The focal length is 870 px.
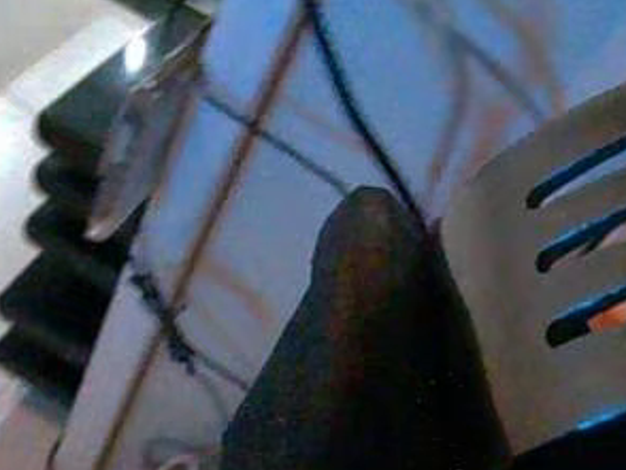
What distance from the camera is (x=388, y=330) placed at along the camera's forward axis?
6.6 cm

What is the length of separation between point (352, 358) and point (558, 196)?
0.088 ft

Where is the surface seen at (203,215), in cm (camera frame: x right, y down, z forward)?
(-6.9, -1.3, 53.8)

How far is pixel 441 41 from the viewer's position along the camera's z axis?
1.312 ft

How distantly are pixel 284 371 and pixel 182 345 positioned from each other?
522mm

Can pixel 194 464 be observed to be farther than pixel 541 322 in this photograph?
Yes

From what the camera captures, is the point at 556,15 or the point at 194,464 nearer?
the point at 556,15

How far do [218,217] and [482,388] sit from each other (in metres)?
0.48

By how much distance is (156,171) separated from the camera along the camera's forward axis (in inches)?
19.96

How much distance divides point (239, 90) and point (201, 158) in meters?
0.06

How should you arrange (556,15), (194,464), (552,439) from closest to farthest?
(552,439) < (556,15) < (194,464)

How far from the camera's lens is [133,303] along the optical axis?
61.2 cm

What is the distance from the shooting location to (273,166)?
0.49 meters

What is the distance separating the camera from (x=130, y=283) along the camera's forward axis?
1.934 ft

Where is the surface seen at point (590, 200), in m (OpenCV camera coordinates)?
(0.024, -0.003, 0.072)

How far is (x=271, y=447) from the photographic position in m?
0.06

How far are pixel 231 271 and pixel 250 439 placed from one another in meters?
0.50

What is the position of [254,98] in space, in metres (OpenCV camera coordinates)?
(-0.032, -0.075, 0.463)

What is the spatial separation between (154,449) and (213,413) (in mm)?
111

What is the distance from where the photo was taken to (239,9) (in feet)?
1.40

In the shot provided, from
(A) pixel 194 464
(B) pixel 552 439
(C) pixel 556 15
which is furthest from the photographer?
(A) pixel 194 464

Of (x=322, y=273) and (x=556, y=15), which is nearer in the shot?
(x=322, y=273)

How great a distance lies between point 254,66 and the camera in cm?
44.8
